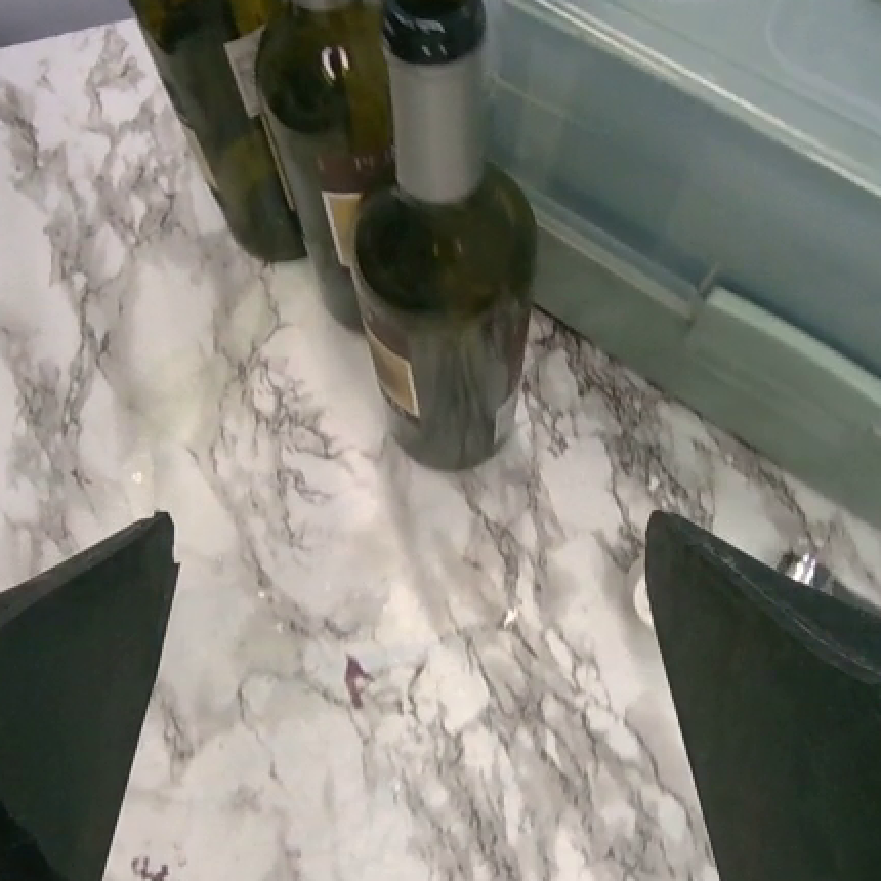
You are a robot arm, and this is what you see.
Toward the green wine bottle located at x=443, y=238, the dark green bottle located at x=320, y=56 must move in the image in this vertical direction: down.
With respect to the fingertips, the dark green bottle located at x=320, y=56 shows up on the left side of the frame.
